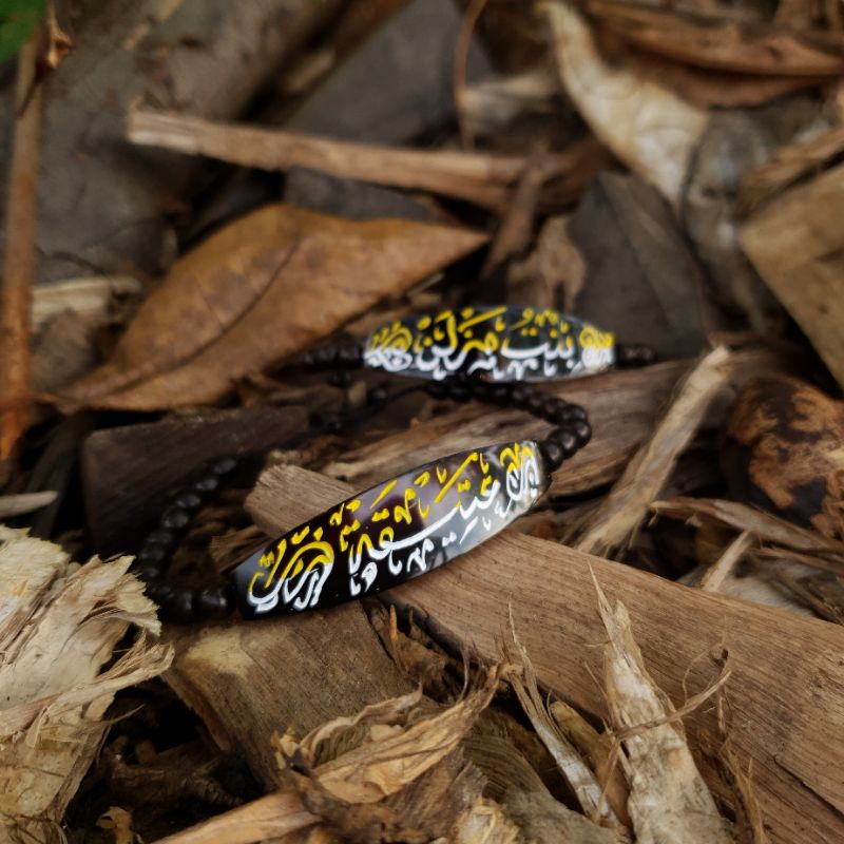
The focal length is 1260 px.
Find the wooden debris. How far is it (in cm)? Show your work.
Position in the image: (359, 156)
Edges: (127, 131), (587, 181)
Apparent size = √((587 - 127)² + (181 - 131)²) = 463 px
Physical size ≈ 8.6 cm
Depth = focal length × physical size / apparent size = 1260 × 8.6 / 463 = 23.4 cm
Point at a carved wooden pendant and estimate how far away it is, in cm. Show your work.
Position in the image: (394, 532)
Edges: (238, 601), (542, 465)
Apparent size = √((542 - 238)² + (601 - 465)²) = 333 px
Physical size ≈ 4.4 cm
Depth = focal length × physical size / apparent size = 1260 × 4.4 / 333 = 16.6 cm
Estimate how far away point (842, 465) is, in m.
0.173
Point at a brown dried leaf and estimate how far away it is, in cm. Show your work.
Position in the image: (261, 303)
Edges: (64, 395), (479, 233)
Apparent size = √((479 - 64)² + (395 - 233)²) = 445 px
Physical size ≈ 7.4 cm
Depth = focal length × physical size / apparent size = 1260 × 7.4 / 445 = 21.0 cm
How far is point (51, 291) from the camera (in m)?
0.213
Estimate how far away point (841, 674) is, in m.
0.147
